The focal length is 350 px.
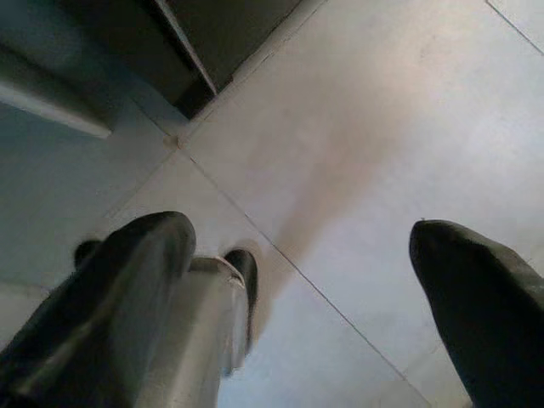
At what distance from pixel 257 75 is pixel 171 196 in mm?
266

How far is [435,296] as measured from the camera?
0.291 feet

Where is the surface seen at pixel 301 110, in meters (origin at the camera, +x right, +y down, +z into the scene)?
(0.051, -0.160, 0.612)

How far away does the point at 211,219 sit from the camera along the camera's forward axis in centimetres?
62.2

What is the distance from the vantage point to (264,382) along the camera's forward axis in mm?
626

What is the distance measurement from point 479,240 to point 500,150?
2.103ft

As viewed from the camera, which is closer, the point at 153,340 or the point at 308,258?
the point at 153,340

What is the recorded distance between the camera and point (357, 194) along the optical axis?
61.0 centimetres

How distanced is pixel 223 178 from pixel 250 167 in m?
0.052

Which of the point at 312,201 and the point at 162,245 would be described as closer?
the point at 162,245

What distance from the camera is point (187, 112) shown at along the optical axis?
1.935 ft

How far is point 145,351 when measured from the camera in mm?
74

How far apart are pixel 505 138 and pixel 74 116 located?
71.1cm

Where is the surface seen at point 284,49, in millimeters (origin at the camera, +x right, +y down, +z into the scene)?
(21, -267, 610)

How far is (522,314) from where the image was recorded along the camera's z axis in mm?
61

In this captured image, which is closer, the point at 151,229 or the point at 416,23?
the point at 151,229

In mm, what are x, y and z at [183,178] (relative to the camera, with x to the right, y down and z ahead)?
(-160, -38, 620)

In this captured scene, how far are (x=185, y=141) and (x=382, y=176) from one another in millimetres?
356

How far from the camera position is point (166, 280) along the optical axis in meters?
0.084

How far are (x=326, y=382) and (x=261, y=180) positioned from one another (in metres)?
0.384

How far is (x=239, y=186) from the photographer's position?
618mm
